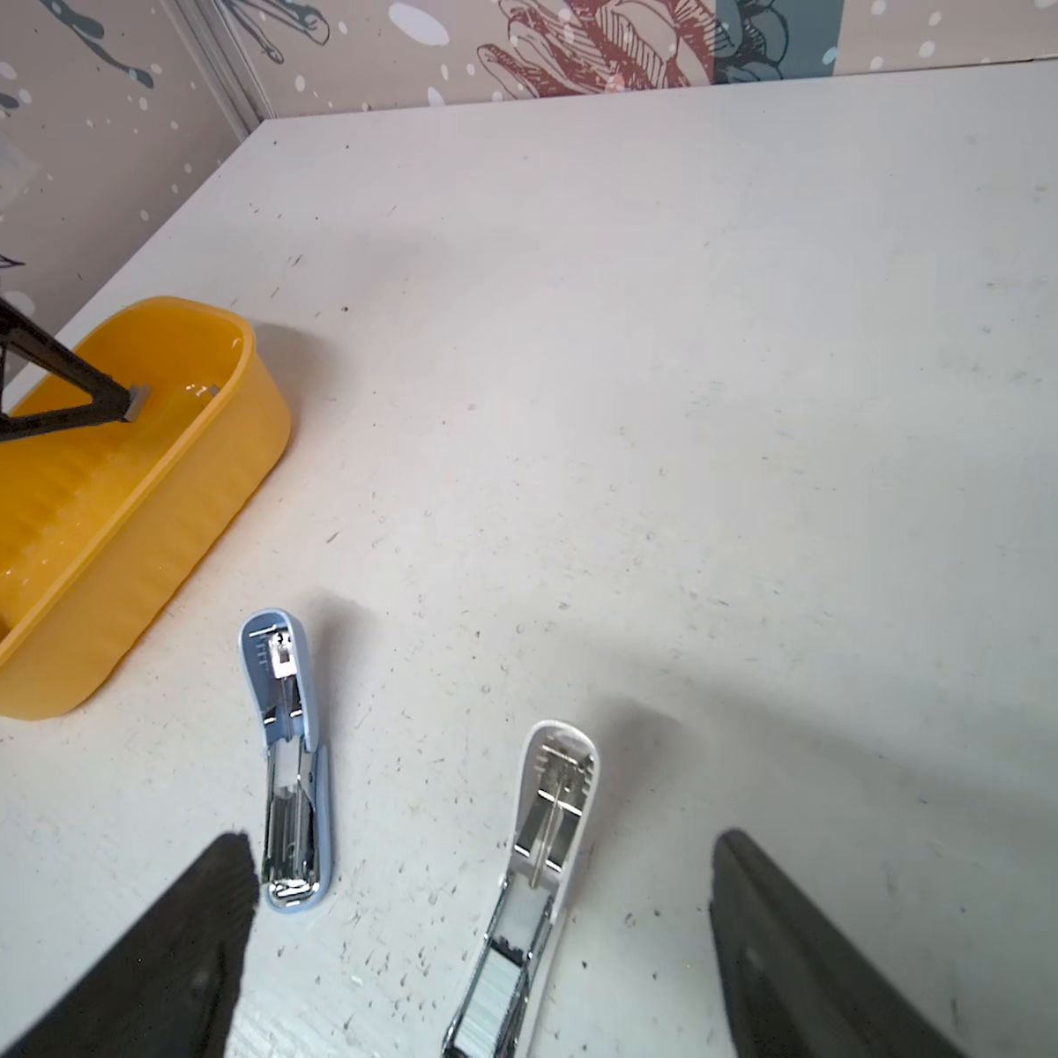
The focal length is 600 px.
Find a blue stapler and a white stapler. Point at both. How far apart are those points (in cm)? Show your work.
Blue stapler: pixel (288, 761), depth ≈ 25.2 cm
White stapler: pixel (553, 825), depth ≈ 20.7 cm
Offset in the image plane ≈ 10.7 cm
Depth offset = 25.2 − 20.7 = 4.5 cm
Total distance = √(offset in the image plane² + depth offset²) = √(10.7² + 4.5²) = 11.6 cm
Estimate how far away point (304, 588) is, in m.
0.317
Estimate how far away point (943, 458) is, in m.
0.250
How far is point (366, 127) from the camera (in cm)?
60.0
